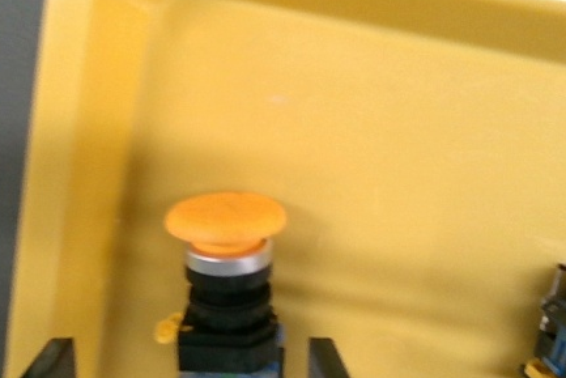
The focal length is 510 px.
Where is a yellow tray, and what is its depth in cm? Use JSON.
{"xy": [415, 85], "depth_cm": 16.7}
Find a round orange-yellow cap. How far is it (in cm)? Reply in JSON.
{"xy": [226, 224], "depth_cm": 15.6}
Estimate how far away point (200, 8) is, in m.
0.171
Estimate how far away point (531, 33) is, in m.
0.149
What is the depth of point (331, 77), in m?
0.171
